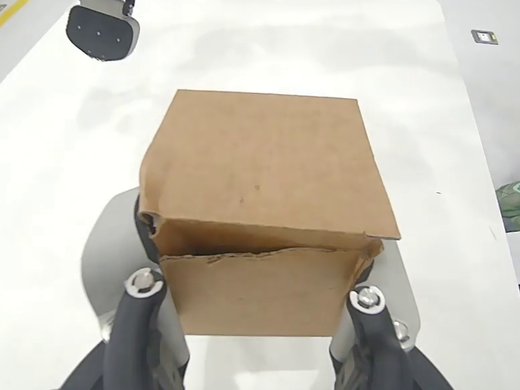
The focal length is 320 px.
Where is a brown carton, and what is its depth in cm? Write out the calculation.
Location: (263, 196)
Edge pixels: (141, 211), (393, 216)
Size in pixels = √((393 - 141)² + (216 - 211)²) = 252 px
Physical size ≈ 7.6 cm
Depth = focal length × physical size / size in pixels = 320 × 7.6 / 252 = 9.7 cm
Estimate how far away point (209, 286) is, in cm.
10.7
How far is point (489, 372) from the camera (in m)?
0.209
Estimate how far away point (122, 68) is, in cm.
41.7
